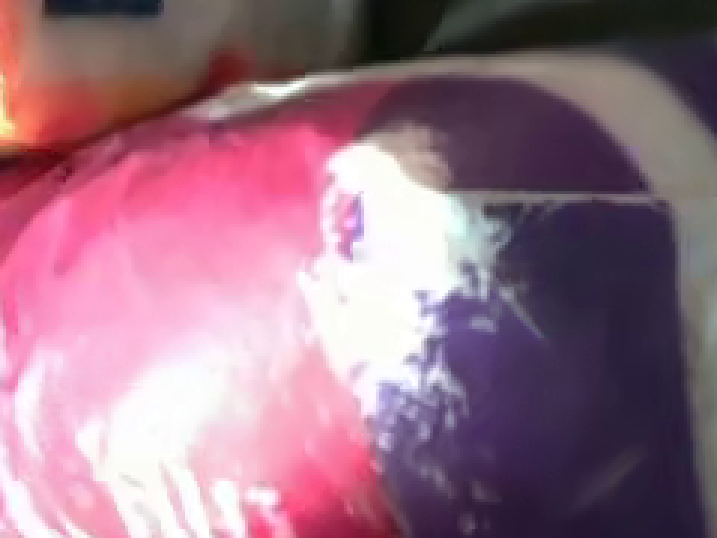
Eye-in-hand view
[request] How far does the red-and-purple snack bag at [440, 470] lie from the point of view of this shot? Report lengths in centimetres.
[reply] Approx. 5.9 cm
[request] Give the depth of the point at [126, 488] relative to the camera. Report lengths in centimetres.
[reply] Approx. 7.4 cm
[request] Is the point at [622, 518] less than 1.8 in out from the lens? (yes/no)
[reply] No
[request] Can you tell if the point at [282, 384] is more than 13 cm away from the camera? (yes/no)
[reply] No
